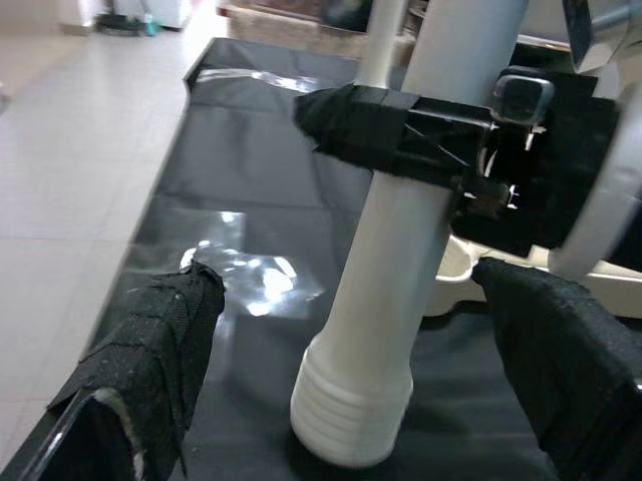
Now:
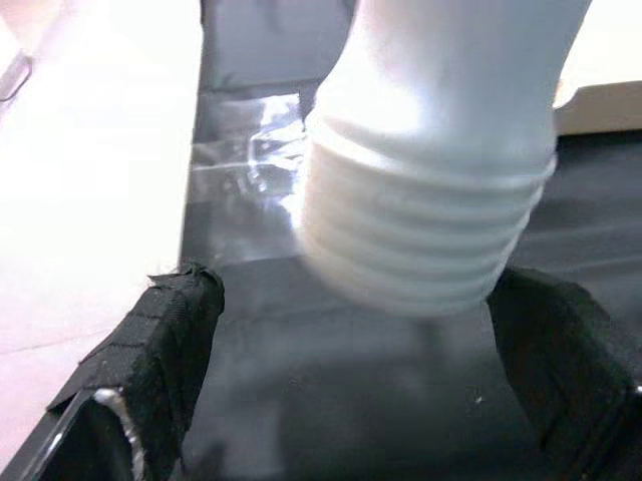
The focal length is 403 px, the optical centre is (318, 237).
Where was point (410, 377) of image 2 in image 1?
out of view
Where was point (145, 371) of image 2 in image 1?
on the gripper
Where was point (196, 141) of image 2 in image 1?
[135, 241]
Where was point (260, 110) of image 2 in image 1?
[207, 222]
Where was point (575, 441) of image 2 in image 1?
on the gripper
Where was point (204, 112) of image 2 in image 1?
[152, 213]
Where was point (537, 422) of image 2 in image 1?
on the gripper
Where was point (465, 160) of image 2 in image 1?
moved
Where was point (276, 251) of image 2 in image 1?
hidden
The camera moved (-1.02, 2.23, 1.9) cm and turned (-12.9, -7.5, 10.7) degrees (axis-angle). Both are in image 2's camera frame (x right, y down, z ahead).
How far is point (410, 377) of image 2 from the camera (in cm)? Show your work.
Match in image 1: out of view, so can't triangulate
Estimated depth ≈ 15.3 cm
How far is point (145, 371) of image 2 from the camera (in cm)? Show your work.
Match in image 1: it moves with the camera, so can't triangulate
Estimated depth ≈ 6.2 cm
